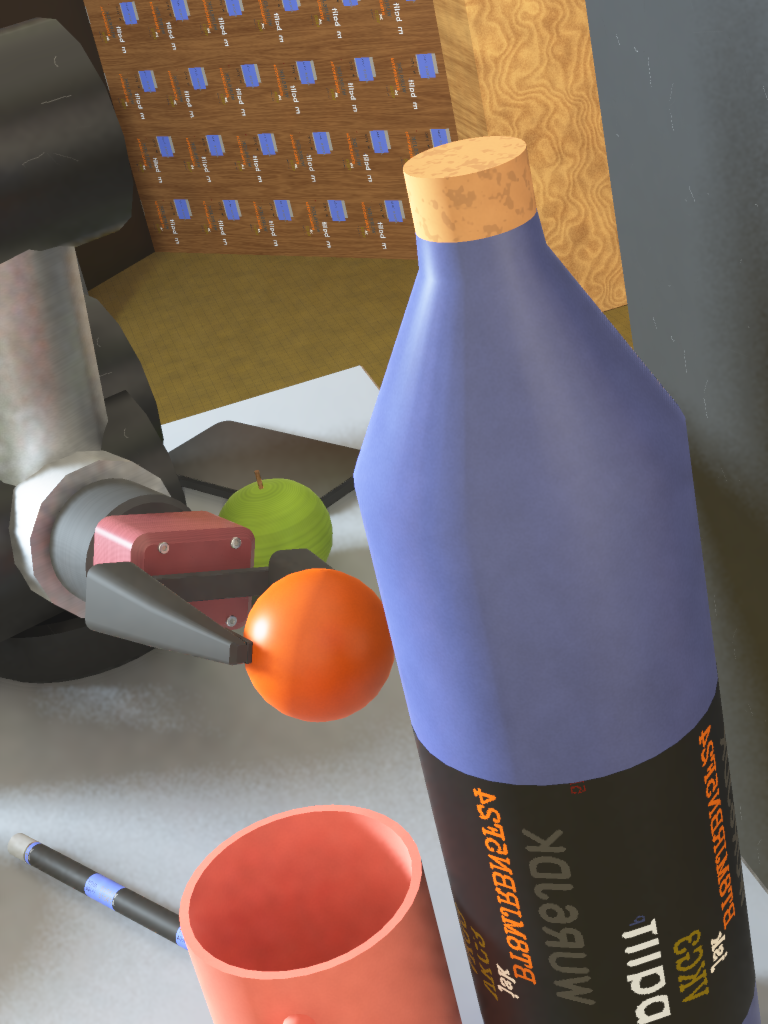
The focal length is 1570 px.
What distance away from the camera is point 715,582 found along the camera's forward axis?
1143 mm

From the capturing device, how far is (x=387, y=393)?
396 millimetres

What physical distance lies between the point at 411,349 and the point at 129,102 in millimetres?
4081

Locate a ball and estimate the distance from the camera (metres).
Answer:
(319, 645), 0.555 metres

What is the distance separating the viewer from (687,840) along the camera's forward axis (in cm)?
42.9

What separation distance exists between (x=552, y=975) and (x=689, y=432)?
701mm

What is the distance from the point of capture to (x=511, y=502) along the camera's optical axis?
1.225 feet

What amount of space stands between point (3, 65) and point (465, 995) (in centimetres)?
41.8

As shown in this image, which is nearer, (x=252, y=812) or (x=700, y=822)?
(x=700, y=822)

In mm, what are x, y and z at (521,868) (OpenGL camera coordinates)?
(38, -97, -428)

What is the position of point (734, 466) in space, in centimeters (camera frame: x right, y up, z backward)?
(23.2, 3.0, -103.8)

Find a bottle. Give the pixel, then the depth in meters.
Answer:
[552,625], 0.386 meters

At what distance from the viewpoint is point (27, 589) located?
2.428ft

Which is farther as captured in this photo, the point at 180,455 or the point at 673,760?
the point at 180,455

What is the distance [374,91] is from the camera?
3.79 m

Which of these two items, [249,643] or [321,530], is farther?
[321,530]

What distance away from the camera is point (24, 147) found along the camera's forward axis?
654mm

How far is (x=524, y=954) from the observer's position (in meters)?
0.45

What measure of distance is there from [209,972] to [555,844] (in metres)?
0.12
